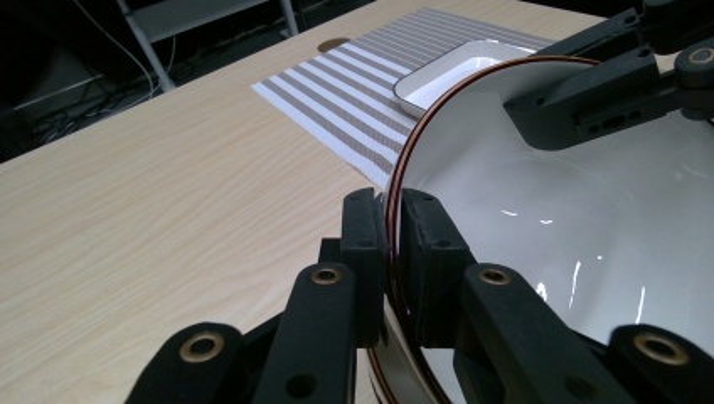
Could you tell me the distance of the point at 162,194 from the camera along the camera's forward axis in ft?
1.107

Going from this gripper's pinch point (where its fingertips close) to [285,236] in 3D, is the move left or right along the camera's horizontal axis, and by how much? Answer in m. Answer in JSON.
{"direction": "left", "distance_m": 0.064}

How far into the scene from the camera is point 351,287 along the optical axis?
65 millimetres

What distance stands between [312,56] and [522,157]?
0.422 metres

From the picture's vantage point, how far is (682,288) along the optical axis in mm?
127

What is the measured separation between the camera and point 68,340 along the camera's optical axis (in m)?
0.245

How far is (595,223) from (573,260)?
0.058ft

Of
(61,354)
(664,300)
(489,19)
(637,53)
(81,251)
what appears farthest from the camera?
(489,19)

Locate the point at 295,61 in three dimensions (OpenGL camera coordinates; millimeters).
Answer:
(-83, 190, -492)

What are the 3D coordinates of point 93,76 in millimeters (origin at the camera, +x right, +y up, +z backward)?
(-1399, 668, -1923)

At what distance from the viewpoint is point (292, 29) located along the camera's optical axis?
2084 millimetres

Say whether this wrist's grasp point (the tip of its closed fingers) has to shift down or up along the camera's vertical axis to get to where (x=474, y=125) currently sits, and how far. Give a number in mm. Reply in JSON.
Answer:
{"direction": "up", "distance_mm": 32}

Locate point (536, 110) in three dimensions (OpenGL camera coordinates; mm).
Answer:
(50, 26, -101)

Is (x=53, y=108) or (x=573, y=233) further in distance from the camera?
(x=53, y=108)

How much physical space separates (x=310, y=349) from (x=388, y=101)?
1.189ft

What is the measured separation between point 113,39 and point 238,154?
6.165ft

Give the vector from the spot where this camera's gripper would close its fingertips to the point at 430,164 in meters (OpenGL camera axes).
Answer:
(0.015, 0.020, -0.009)

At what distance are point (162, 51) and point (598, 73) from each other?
2.243 metres

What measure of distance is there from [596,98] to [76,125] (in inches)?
88.95

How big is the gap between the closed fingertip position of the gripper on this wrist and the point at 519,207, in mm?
63

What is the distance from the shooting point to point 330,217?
28.6 cm

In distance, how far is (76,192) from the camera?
0.359 m

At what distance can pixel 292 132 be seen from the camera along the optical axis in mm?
375

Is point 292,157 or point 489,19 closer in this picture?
point 292,157

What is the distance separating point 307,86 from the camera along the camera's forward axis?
437mm

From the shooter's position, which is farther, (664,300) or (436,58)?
(436,58)

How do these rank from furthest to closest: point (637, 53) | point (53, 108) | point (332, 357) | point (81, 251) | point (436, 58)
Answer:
1. point (53, 108)
2. point (436, 58)
3. point (81, 251)
4. point (637, 53)
5. point (332, 357)
